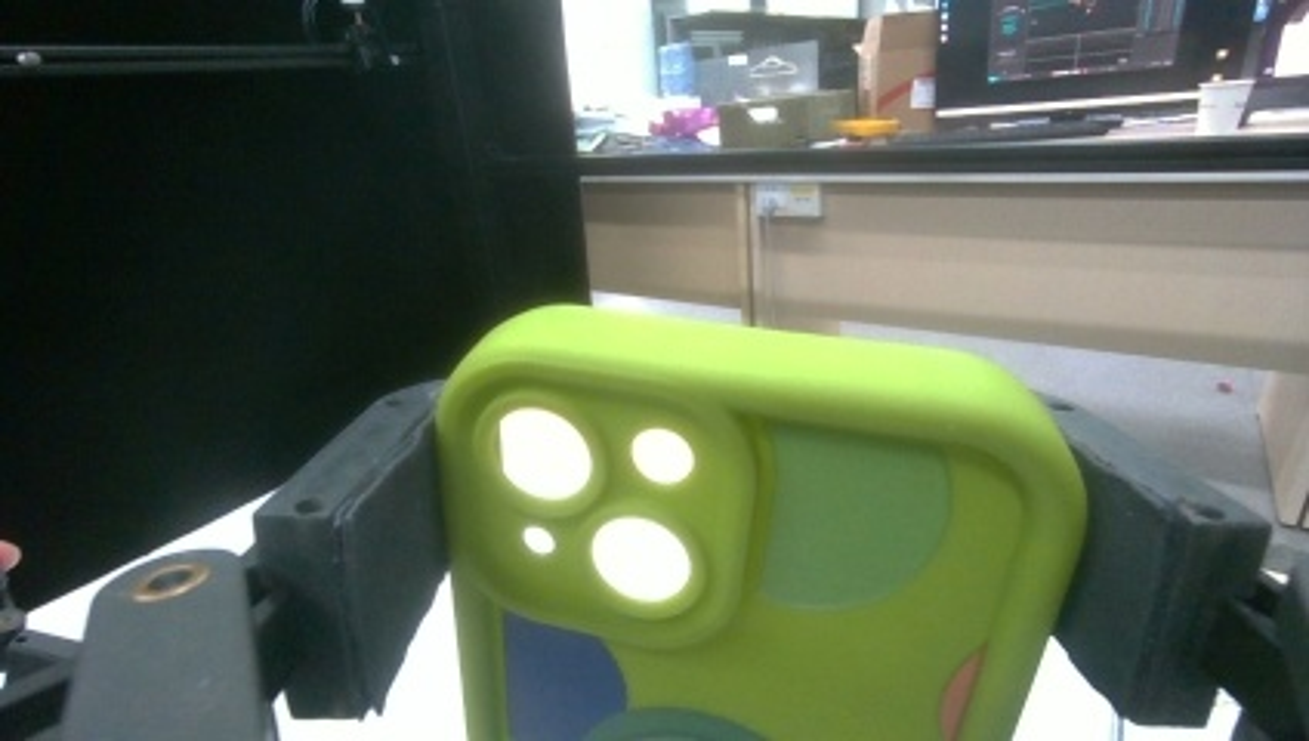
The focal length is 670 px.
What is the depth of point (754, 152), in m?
1.194
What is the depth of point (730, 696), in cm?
8.9
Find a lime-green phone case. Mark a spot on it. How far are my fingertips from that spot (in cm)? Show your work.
Where the fingertips would meet: at (707, 410), depth ~ 11.2 cm
Lime-green phone case: at (767, 514), depth ~ 8.1 cm
Forward = object depth - fingertip depth = 8.1 - 11.2 = -3.1 cm
Right of the fingertips ~ 0.5 cm
Down from the fingertips ~ 1.1 cm
Distance = sqrt(forward**2 + right**2 + down**2) = sqrt((-3.1)**2 + 0.5**2 + 1.1**2) = 3.3 cm
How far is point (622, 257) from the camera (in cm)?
200.3
